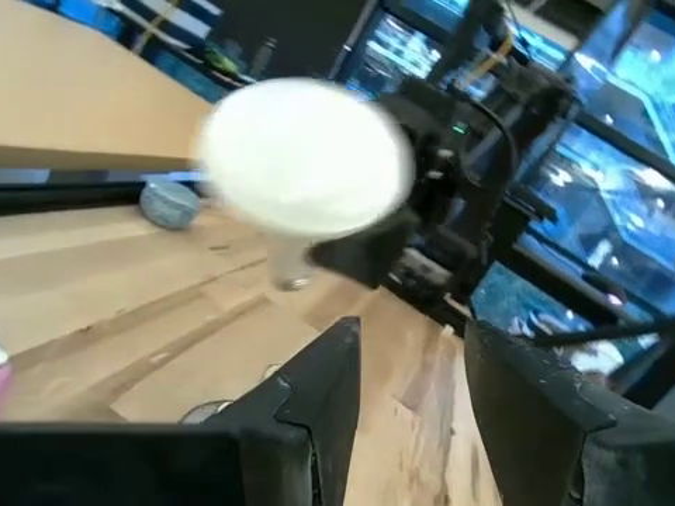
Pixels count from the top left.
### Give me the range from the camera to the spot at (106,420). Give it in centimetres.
about 26.9 cm

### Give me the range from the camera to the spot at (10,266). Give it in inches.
about 13.0 in

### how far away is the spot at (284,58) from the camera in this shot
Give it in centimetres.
about 248.9 cm

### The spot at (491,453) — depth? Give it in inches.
about 3.3 in

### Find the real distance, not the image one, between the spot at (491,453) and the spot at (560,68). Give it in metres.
about 0.547 m

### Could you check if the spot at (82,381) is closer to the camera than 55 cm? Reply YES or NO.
YES

